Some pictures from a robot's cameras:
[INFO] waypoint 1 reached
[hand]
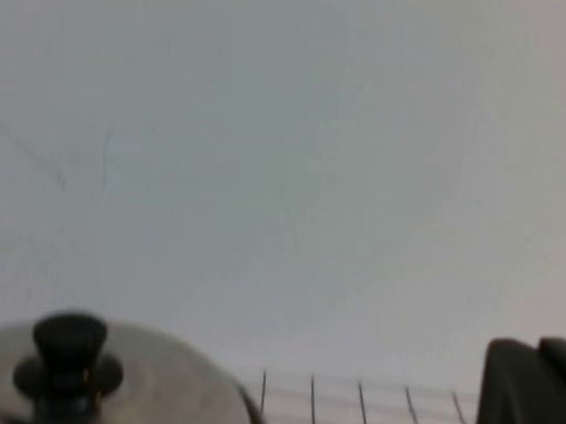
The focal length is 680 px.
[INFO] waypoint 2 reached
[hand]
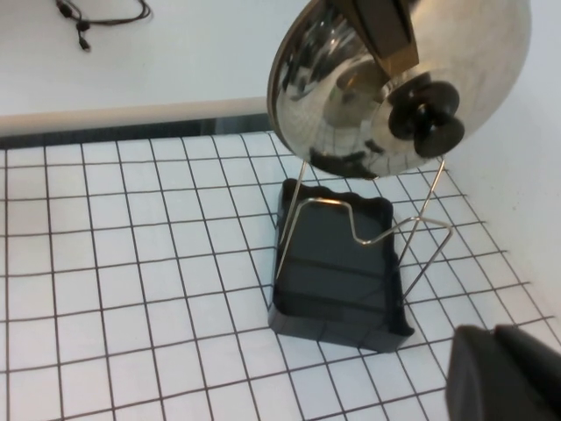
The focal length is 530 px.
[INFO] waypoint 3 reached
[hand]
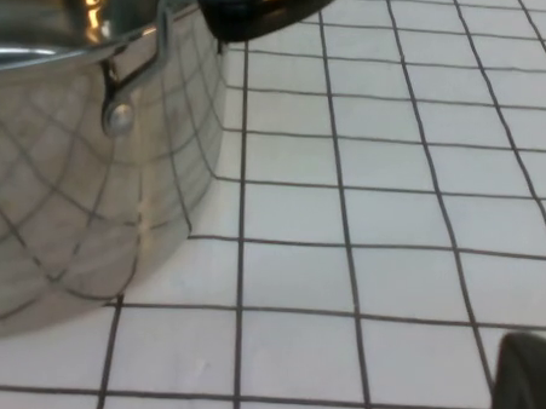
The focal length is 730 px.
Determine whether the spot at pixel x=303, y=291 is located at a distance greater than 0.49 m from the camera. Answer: Nope.
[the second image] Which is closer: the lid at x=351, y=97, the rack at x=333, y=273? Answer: The lid is closer.
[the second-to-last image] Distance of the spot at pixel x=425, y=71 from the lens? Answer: 0.37 m, roughly.
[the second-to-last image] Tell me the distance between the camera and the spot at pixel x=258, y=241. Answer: 0.61 m or so.
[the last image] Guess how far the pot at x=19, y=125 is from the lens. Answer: 0.20 m or so.
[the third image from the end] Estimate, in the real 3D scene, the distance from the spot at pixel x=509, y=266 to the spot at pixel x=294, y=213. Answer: It's about 0.20 m.
